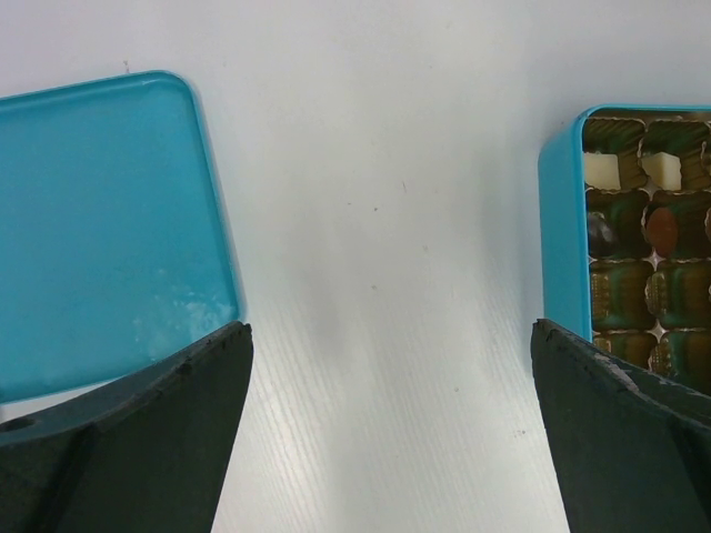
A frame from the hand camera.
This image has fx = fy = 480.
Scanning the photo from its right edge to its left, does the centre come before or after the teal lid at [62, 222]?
Before
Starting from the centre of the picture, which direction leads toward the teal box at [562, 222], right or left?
Right
